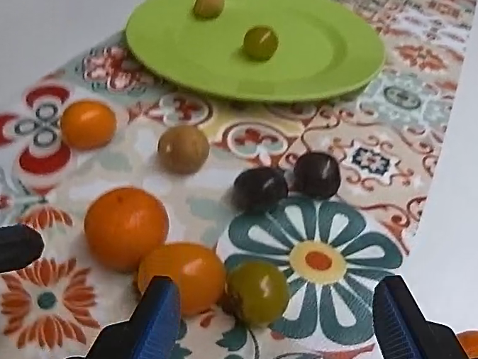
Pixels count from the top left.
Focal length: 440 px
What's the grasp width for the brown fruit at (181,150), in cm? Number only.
2.9
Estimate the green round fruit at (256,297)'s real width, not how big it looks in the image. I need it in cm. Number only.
2.7
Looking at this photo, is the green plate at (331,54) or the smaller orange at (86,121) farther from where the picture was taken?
green plate
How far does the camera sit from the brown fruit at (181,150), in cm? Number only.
23.8
